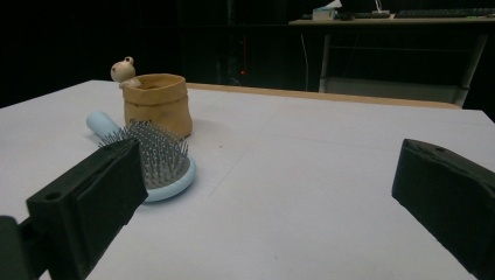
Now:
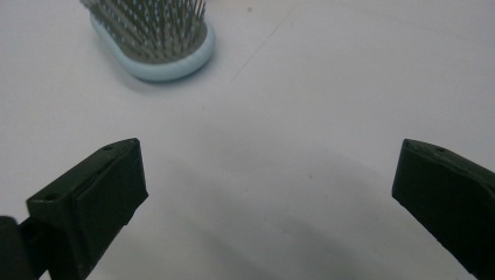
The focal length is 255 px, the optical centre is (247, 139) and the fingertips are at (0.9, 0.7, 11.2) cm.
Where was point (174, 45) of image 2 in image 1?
[166, 174]
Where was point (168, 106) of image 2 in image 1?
[161, 219]
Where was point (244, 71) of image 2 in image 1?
[219, 188]
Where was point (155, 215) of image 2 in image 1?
out of view
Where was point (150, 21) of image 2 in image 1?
[149, 160]
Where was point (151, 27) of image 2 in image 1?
[150, 164]
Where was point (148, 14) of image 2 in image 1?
[149, 155]
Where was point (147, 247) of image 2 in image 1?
out of view
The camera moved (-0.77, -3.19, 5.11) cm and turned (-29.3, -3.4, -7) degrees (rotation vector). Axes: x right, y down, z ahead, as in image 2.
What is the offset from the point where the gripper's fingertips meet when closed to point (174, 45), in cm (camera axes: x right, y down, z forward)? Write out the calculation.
In image 1: (166, 174)
Lens distortion: small
With the camera's turn undone = (166, 174) rotated by (29.3, 3.4, 7) degrees = (182, 29)
Disparity in y = 29 - 45 = -16 px
Pixels from centre = 29 - 139 = -110 px
Depth = (focal length * move down - pixels from centre * move ahead) / disparity = (255 * (-3.19) - (-110) * 5.11) / (-16) = (-813.45 - (-562.1)) / (-16) = -251.35 / (-16) = 15.7 cm
Right of the camera = (x - centre x) * depth / focal length = (174 - 247) * 15.7 / 255 = -4.5 cm
Down from the camera = (y - centre y) * depth / focal length = (45 - 139) * 15.7 / 255 = -5.8 cm
Offset = (right, down, depth) - fingertips = (-4.5, -5.8, 15.7) - (0.9, 0.7, 11.2) = (-5.4, -6.5, 4.5) cm
Between the fingers? no
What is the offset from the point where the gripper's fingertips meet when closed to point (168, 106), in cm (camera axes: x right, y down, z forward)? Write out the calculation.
In image 1: (161, 219)
Lens distortion: small
With the camera's turn undone = (161, 219) rotated by (29.3, 3.4, 7) degrees = (178, 76)
Disparity in y = 76 - 106 = -30 px
Pixels from centre = 76 - 139 = -63 px
Depth = (focal length * move down - pixels from centre * move ahead) / disparity = (255 * (-3.19) - (-63) * 5.11) / (-30) = (-813.45 - (-321.93)) / (-30) = -491.52 / (-30) = 16.4 cm
Right of the camera = (x - centre x) * depth / focal length = (168 - 247) * 16.4 / 255 = -5.1 cm
Down from the camera = (y - centre y) * depth / focal length = (106 - 139) * 16.4 / 255 = -2.1 cm
Offset = (right, down, depth) - fingertips = (-5.1, -2.1, 16.4) - (0.9, 0.7, 11.2) = (-6.0, -2.8, 5.2) cm
Between the fingers? no
